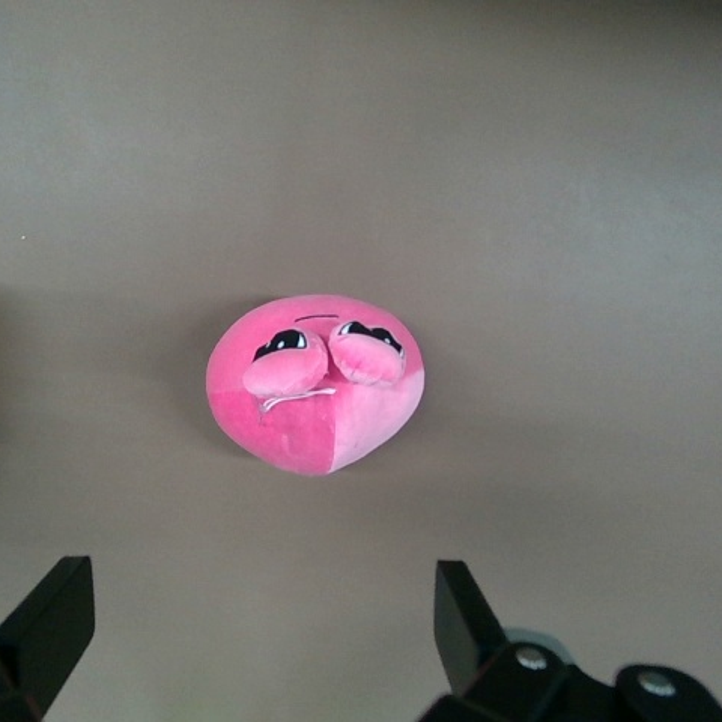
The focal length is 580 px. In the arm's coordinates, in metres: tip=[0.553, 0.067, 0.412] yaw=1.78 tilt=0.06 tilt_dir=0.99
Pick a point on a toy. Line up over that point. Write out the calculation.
Toy: pixel (316, 376)
Going straight down, the gripper lands at: (275, 398)
Error right in the image: about 0.028 m
Error up in the image: about 0.015 m
Image right, in the arm's axes = (cos(yaw), sin(yaw)) = (cos(1.78), sin(1.78)) = (-0.208, 0.978)
Image up, in the arm's axes = (-sin(yaw), cos(yaw)) = (-0.978, -0.208)
Move = error right * image right + error up * image up = 0.028 * (-0.208, 0.978) + 0.015 * (-0.978, -0.208) = (-0.020, 0.024) m
Goal = tip + move = (0.553, 0.067) + (-0.020, 0.024) = (0.533, 0.091) m
Distance to move = sqrt((-0.020)^2 + 0.024^2) = 0.031 m
Lined up already (within 0.02 m)? 0.031 >= 0.02, so no
